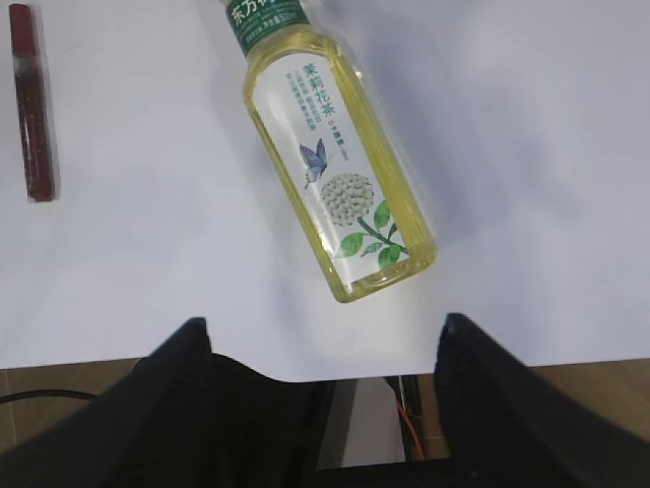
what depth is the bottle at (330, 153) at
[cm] approx. 24.5 centimeters
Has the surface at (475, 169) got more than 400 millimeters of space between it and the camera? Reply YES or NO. NO
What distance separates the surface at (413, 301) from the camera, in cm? approx. 30.5 centimeters
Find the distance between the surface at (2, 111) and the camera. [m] approx. 0.341 meters
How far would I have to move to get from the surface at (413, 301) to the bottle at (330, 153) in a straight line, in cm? approx. 11.4 centimeters
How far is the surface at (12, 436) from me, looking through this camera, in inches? approx. 50.1 inches
